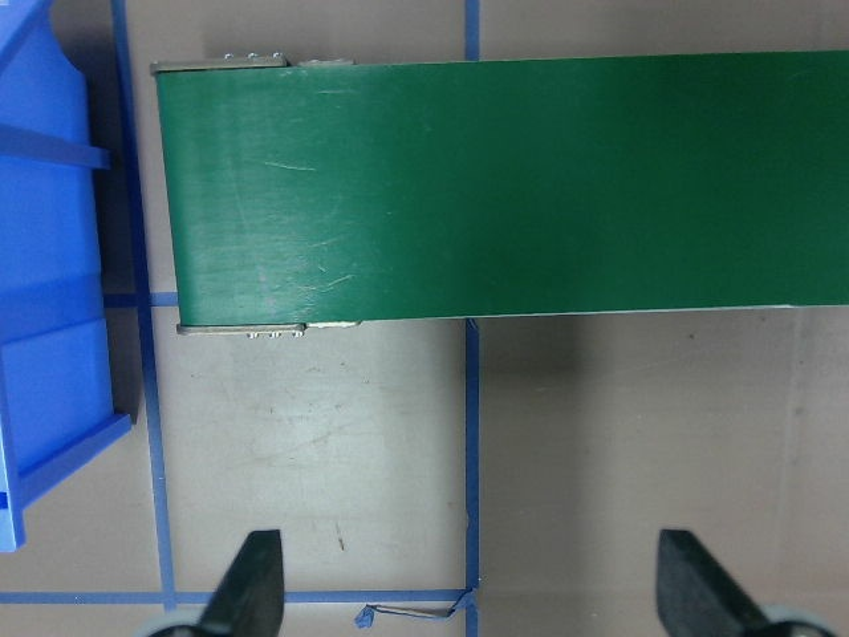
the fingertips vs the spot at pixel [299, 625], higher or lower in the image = higher
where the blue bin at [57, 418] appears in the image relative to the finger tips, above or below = above
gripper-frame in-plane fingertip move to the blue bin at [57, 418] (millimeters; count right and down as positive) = -246, 29
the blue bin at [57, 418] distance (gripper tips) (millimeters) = 332
